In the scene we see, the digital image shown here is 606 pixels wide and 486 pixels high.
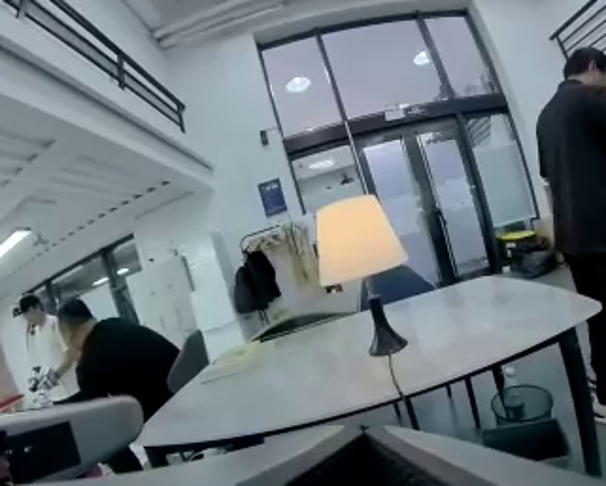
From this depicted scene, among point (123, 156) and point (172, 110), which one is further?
point (172, 110)

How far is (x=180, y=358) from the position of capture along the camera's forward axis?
136.8cm

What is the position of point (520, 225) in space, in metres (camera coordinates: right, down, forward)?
(3.263, -0.370, 3.610)

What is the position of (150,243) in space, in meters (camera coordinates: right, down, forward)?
(-2.276, -0.047, 4.168)

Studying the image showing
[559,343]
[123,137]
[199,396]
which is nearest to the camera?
[559,343]

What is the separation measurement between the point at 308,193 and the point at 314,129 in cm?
94.8

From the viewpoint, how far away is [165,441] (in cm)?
53.0

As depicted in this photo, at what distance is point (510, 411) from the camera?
85.8 centimetres

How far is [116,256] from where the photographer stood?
4599 mm

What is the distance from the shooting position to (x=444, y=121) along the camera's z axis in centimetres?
385.6

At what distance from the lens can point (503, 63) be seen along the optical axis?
335.3 centimetres

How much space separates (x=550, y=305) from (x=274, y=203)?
362.8cm

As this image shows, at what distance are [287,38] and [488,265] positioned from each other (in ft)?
15.556

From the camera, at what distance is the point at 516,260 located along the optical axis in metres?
3.276

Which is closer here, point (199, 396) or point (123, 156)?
point (199, 396)

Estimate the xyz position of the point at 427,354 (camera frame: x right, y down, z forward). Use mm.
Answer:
(259, 232, 530)

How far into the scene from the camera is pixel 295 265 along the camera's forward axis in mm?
3748

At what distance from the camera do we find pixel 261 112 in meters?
4.062

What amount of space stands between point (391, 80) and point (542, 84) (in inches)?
92.05

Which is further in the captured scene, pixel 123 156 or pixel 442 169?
pixel 442 169

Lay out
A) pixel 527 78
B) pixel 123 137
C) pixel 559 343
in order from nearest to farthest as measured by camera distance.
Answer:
pixel 559 343
pixel 123 137
pixel 527 78

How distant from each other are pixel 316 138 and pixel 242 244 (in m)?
1.818

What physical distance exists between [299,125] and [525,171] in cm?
352.2
